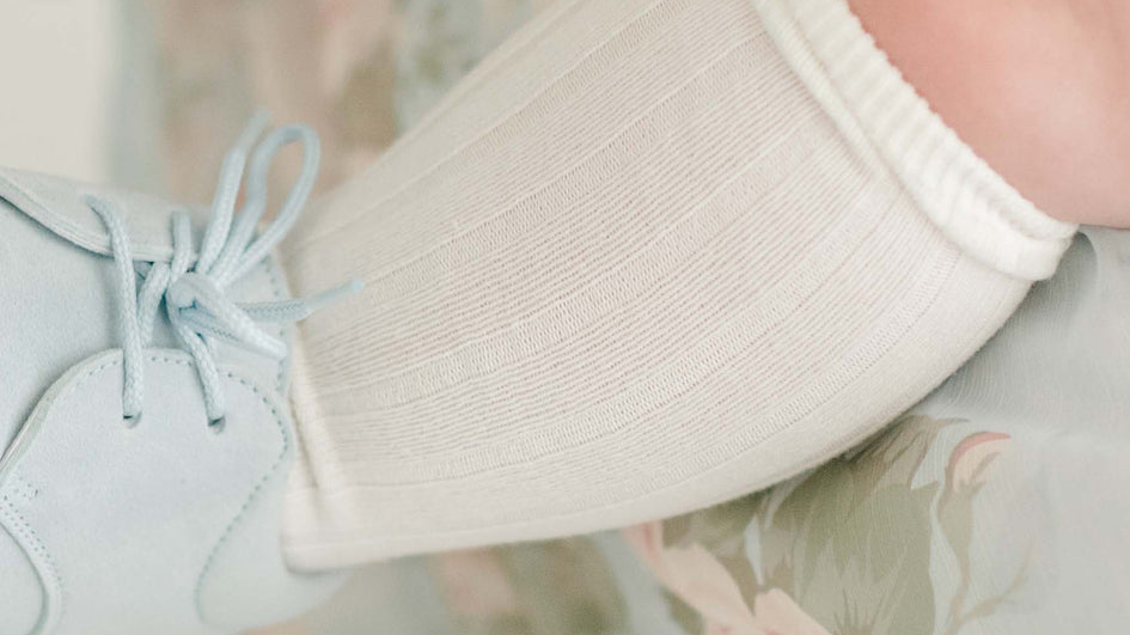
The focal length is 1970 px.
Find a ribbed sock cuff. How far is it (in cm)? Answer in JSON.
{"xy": [874, 81], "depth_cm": 25.8}
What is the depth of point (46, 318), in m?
0.274
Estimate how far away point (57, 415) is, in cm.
27.2
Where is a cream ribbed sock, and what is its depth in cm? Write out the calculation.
Location: (645, 256)
Edges: (285, 511), (910, 92)
Size in the image = √((910 - 285)² + (511 - 92)²) = 752 px
Physical size ≈ 10.6 cm
Depth = focal length · physical size / size in the image = 1970 · 10.6 / 752 = 27.8 cm
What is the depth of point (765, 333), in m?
0.272
